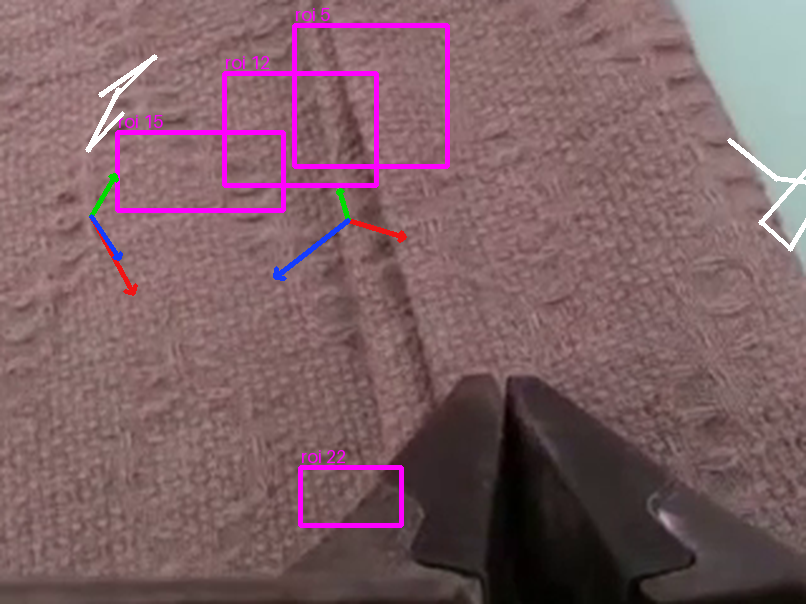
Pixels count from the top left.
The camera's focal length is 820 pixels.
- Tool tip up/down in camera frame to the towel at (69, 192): up
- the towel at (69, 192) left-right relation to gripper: left
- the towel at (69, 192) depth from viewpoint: 14.7 cm
